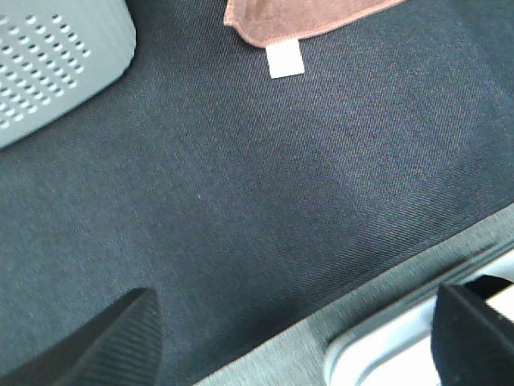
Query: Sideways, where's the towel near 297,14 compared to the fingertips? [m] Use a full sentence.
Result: Measured sideways from the fingers, the position of the towel near 297,14 is 0.006m to the right.
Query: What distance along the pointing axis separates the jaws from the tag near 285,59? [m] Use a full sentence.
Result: The along-axis distance from the fingertips to the tag near 285,59 works out to 0.272m.
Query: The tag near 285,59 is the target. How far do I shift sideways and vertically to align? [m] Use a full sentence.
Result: For the TCP to aim directly at the tag near 285,59, the required in-plane correction is 0.004m to the left and 0.047m up.
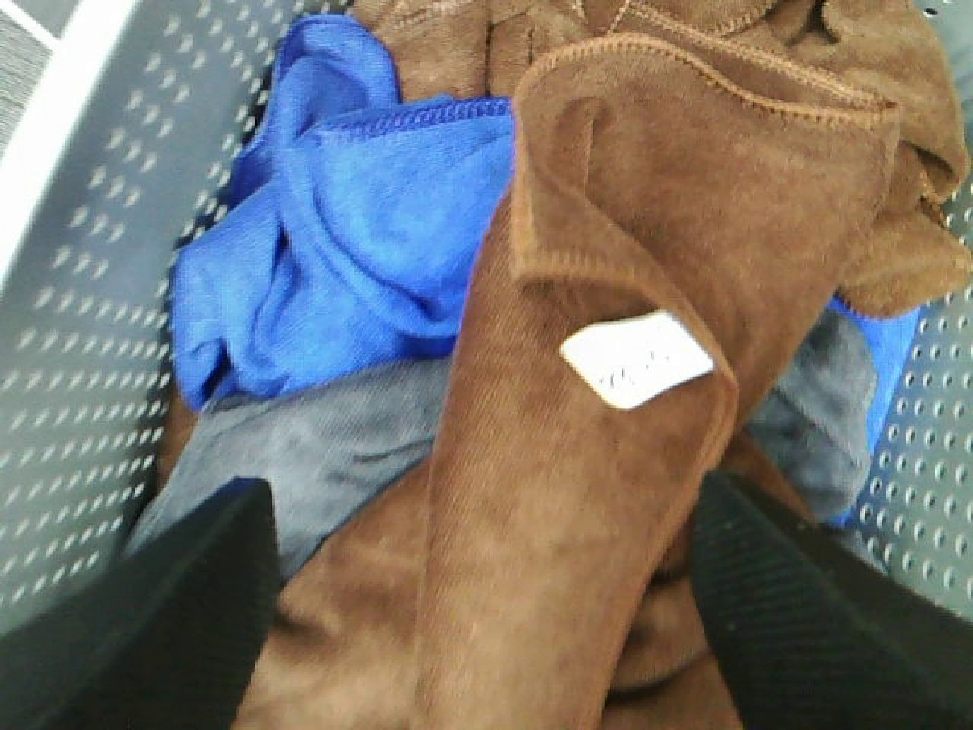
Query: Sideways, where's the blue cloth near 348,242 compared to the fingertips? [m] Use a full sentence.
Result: Measured sideways from the fingers, the position of the blue cloth near 348,242 is 0.041m to the left.
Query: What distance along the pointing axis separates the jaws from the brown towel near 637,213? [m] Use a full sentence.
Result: The along-axis distance from the fingertips to the brown towel near 637,213 works out to 0.127m.
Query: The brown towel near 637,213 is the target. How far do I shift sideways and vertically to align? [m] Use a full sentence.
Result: For the TCP to aim directly at the brown towel near 637,213, the required in-plane correction is 0.049m to the right and 0.024m up.
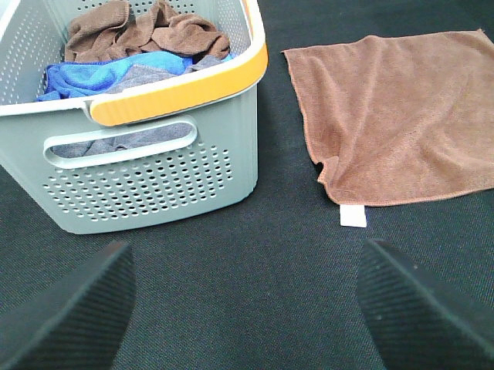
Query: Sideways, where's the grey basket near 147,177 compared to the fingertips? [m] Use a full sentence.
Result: Measured sideways from the fingers, the position of the grey basket near 147,177 is 0.087m to the left.
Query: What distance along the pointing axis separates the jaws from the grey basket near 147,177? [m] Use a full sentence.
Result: The along-axis distance from the fingertips to the grey basket near 147,177 works out to 0.224m.
